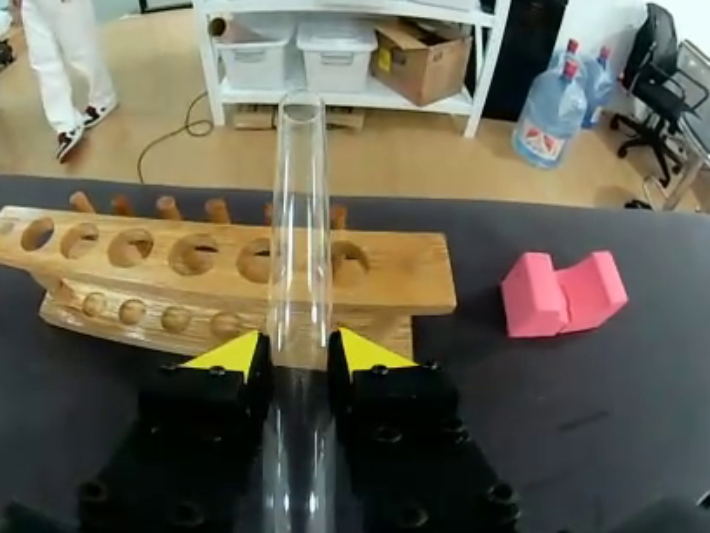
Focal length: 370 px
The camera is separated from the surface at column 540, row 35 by 1.24 metres.
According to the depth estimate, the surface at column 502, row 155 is 1.50 metres from the camera.
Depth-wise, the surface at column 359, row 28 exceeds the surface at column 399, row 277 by 1.11 metres.
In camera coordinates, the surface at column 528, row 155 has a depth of 1.47 metres.
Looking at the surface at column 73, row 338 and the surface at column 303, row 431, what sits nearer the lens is the surface at column 303, row 431.
